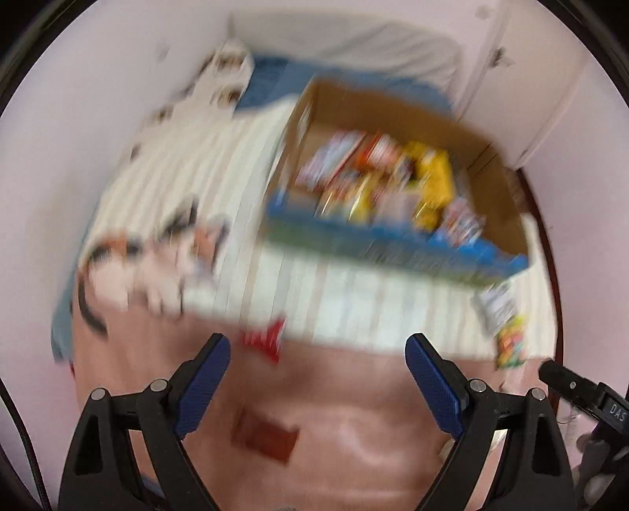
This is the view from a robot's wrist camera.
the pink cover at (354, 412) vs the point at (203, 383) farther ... pink cover at (354, 412)
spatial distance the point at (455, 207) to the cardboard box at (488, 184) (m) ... 0.110
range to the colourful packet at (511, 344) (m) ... 0.279
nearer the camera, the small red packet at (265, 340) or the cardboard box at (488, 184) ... small red packet
